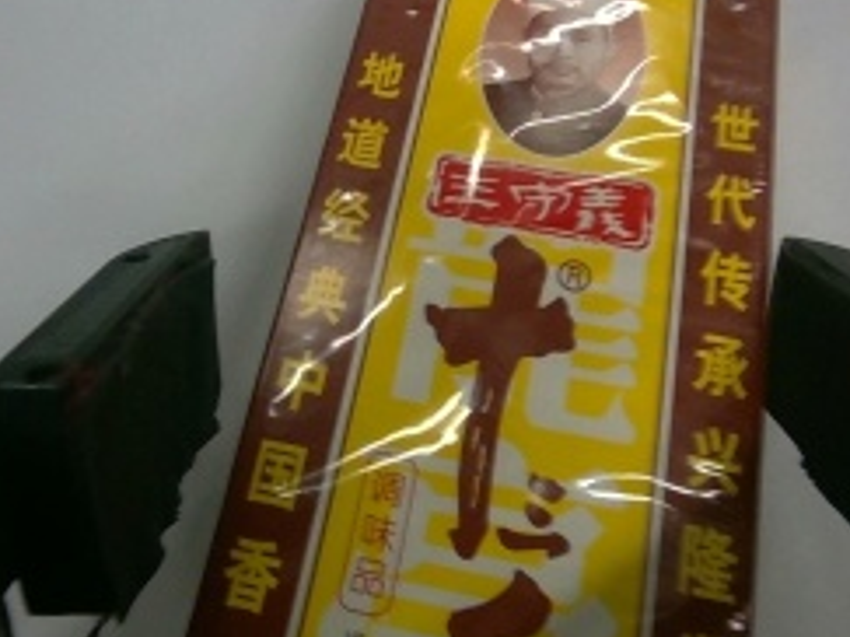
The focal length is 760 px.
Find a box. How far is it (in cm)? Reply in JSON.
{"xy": [487, 519], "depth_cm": 8.2}
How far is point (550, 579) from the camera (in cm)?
7.9
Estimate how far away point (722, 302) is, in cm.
9.1
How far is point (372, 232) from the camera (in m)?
0.095
